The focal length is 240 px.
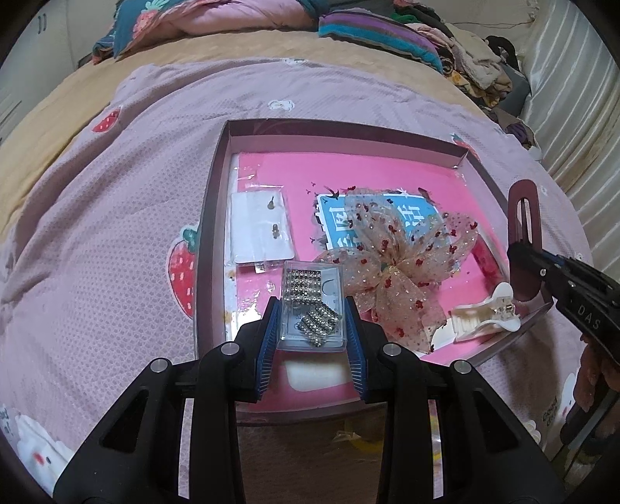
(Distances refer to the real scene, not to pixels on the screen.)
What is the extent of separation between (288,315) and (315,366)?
1.82 inches

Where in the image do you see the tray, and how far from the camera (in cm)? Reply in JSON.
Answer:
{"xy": [211, 217], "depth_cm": 14.4}

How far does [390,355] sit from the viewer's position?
72 mm

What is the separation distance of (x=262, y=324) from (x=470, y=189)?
306mm

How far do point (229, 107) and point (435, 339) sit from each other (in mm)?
327

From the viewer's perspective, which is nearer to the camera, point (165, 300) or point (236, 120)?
point (165, 300)

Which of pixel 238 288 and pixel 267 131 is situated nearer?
pixel 238 288

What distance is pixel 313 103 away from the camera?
0.287 m

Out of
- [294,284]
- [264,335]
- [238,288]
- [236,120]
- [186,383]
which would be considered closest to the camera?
[186,383]

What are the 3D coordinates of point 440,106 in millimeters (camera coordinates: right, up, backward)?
(299, 323, -416)

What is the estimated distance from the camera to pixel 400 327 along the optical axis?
13.3 cm

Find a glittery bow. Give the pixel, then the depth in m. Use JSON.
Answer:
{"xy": [403, 267], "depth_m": 0.149}

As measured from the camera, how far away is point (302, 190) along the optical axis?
0.203 m

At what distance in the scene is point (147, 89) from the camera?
244 millimetres

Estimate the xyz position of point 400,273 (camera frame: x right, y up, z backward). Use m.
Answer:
(0.058, -0.017, -0.145)

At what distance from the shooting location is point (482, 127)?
42.7cm

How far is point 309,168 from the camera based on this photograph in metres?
0.219

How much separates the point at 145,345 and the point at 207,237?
8.4cm

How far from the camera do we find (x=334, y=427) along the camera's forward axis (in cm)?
11.2
